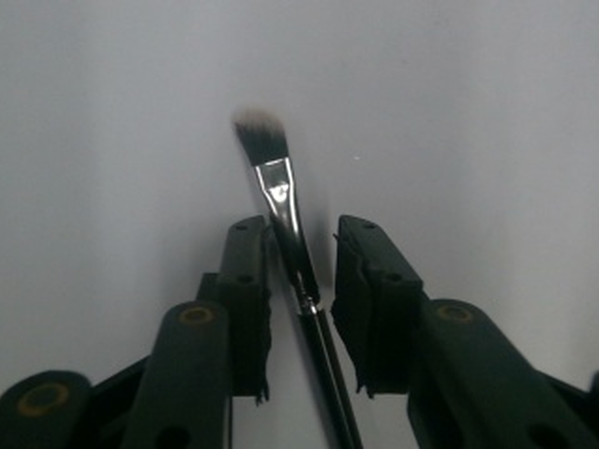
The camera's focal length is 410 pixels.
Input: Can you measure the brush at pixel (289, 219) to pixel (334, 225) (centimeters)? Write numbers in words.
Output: two centimetres
